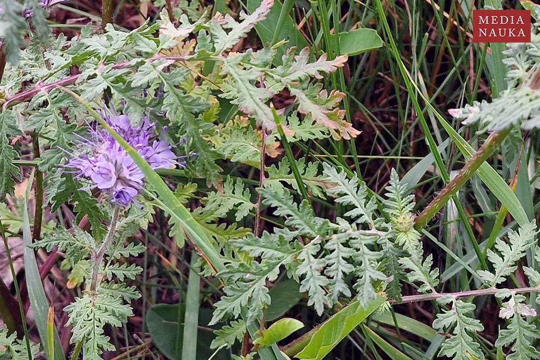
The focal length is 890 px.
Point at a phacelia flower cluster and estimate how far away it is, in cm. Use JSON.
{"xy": [117, 160], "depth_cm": 34.3}
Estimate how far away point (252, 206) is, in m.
0.39
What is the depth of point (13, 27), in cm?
30.5
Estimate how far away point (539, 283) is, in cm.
36.4
